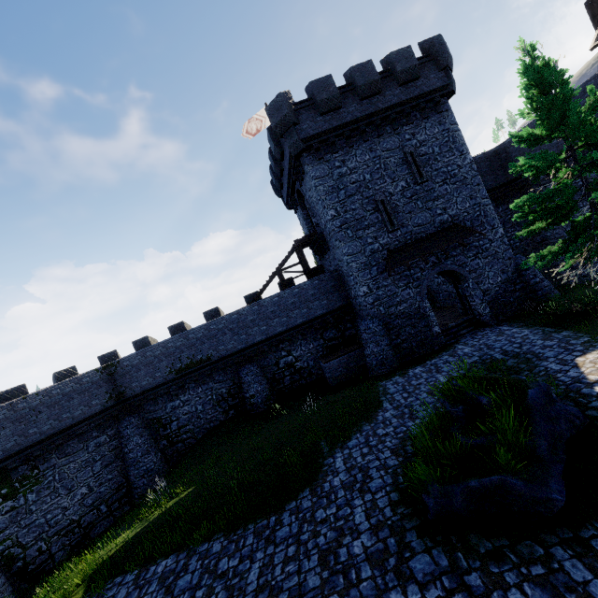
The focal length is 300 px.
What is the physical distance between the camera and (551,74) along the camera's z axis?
989 centimetres

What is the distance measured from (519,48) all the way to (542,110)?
2510mm

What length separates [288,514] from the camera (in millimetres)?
8531

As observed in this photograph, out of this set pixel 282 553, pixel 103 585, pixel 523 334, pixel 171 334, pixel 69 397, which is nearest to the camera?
pixel 282 553

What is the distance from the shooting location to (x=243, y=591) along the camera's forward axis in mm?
6551

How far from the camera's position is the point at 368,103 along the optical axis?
57.8 feet

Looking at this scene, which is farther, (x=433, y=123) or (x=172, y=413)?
(x=172, y=413)

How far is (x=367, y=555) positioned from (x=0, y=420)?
19.5m

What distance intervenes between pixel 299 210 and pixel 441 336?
48.8 ft

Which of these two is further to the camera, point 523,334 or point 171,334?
point 171,334

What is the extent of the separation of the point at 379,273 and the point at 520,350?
7.84 metres

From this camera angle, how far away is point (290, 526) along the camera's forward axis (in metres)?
8.02

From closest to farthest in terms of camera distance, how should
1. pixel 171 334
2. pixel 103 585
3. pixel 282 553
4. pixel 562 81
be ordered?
pixel 282 553
pixel 103 585
pixel 562 81
pixel 171 334

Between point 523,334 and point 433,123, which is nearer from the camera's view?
point 523,334

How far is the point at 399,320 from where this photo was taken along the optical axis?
17703mm

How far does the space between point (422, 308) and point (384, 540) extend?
13829 mm

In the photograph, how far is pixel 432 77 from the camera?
17938 mm

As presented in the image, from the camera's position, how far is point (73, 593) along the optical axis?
9.29 metres

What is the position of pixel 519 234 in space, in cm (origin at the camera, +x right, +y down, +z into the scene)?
(870, -252, 1177)

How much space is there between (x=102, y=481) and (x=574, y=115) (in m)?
27.8

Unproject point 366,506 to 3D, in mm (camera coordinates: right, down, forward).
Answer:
(1671, 5128, 7375)

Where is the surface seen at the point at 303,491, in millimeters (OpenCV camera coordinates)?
(131, 5965, 9289)

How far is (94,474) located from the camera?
18.0 metres
